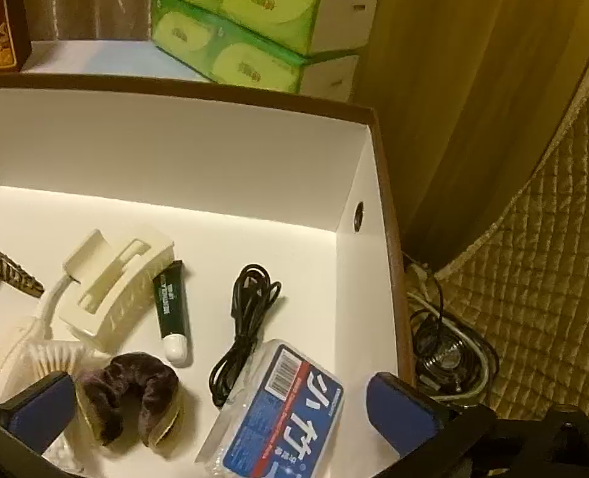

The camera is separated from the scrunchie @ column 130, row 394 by 23cm.
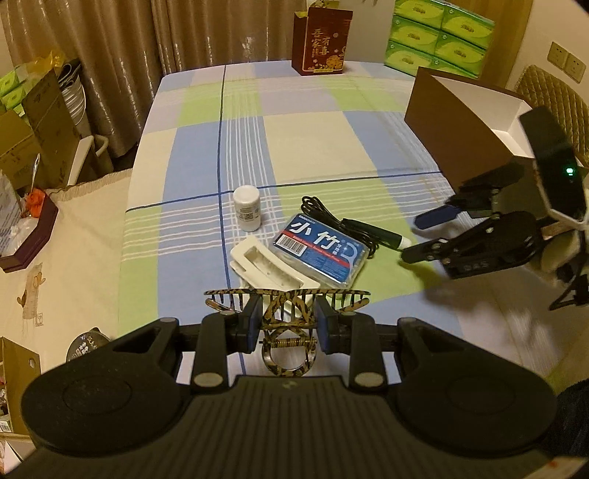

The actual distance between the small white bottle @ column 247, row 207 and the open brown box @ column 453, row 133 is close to 31cm.
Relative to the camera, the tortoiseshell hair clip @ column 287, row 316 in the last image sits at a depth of 14cm.
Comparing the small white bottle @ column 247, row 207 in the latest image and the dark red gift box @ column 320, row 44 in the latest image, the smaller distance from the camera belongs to the small white bottle.
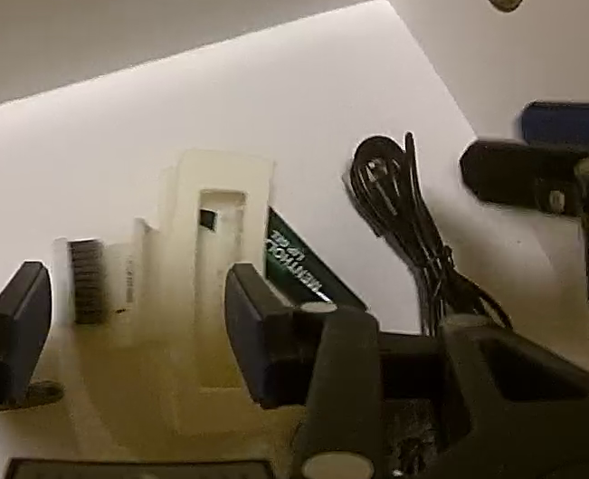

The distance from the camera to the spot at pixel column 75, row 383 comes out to 20cm.
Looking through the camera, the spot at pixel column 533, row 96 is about 26cm away.
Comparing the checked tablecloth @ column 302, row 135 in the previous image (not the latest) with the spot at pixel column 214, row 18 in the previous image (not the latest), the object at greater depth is the spot at pixel column 214, row 18 in the previous image (not the latest).
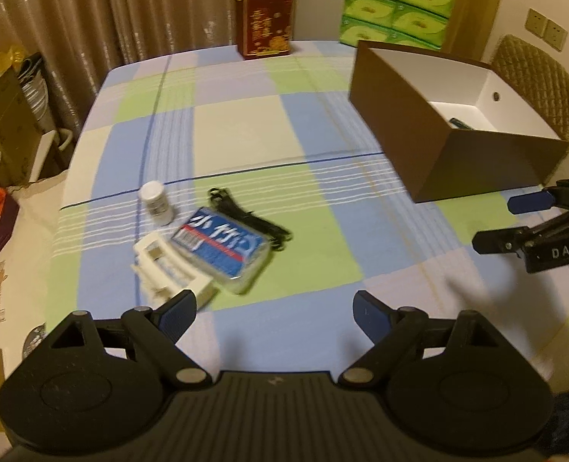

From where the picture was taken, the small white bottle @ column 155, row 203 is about 27cm away.
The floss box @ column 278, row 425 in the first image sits 21cm from the camera.
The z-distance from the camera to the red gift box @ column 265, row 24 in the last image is 47cm.
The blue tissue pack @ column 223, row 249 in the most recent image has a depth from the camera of 25cm.
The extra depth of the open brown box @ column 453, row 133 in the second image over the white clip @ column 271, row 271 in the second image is 8cm.
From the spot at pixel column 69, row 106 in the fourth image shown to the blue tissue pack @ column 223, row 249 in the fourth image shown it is 158cm.
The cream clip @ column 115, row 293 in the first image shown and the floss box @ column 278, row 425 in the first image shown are 13cm apart.
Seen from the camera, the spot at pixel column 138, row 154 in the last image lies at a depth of 35cm.
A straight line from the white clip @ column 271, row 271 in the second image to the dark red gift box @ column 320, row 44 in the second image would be 50cm long.
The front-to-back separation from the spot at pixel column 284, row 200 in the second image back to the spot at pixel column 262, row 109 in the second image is 12cm.
